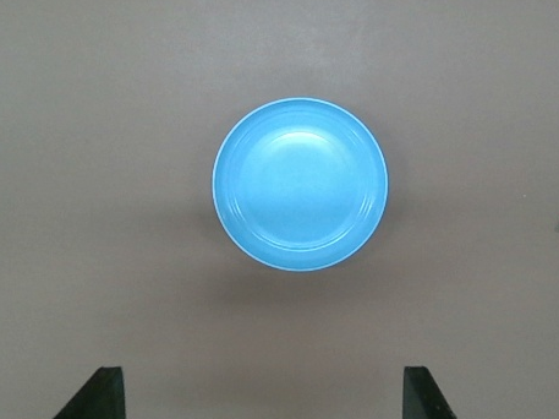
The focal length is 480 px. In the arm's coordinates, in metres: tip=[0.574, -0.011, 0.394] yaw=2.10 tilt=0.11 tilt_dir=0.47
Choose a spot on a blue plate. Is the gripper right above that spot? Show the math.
Blue plate: at (300, 184)
Going straight down, the gripper lands at: (288, 183)
Gap right in the image: about 0.014 m
Gap up in the image: about -0.001 m
Image right, in the arm's axes = (cos(yaw), sin(yaw)) = (cos(2.10), sin(2.10)) = (-0.505, 0.863)
Image up, in the arm's axes = (-sin(yaw), cos(yaw)) = (-0.863, -0.505)
Move = gap right * image right + gap up * image up = 0.014 * (-0.505, 0.863) + (-0.001) * (-0.863, -0.505) = (-0.006, 0.013) m
Target = tip + move = (0.574, -0.011) + (-0.006, 0.013) = (0.568, 0.002) m
Length of the move = sqrt((-0.006)^2 + 0.013^2) = 0.014 m
Lined up (within 0.02 m)? 0.014 < 0.02, so yes
